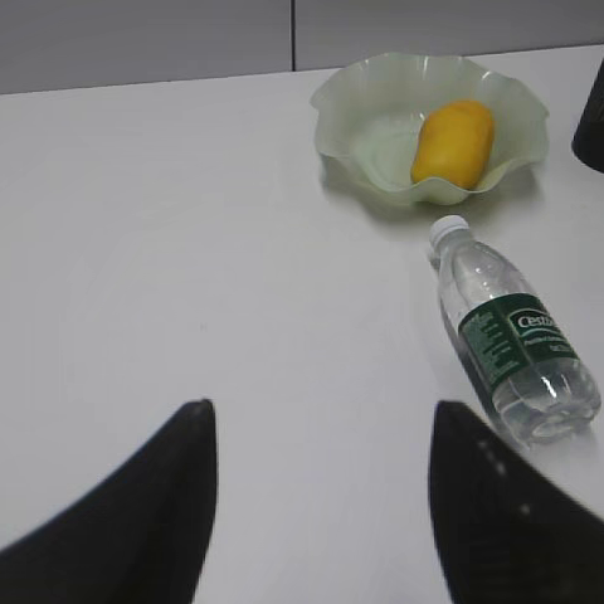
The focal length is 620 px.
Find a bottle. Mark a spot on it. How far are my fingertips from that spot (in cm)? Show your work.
Where the fingertips would meet: pixel (322, 462), depth ≈ 12.0 cm
Bottle: pixel (516, 340), depth ≈ 38.1 cm
Forward = object depth - fingertip depth = 38.1 - 12.0 = 26.1 cm
Right of the fingertips ≈ 12.5 cm
Down from the fingertips ≈ 0.2 cm
Total distance = √(forward² + right² + down²) = √(26.1² + 12.5² + 0.2²) = 28.9 cm
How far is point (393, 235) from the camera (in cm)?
51.8
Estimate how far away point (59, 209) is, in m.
0.539
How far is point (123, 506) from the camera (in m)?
0.081
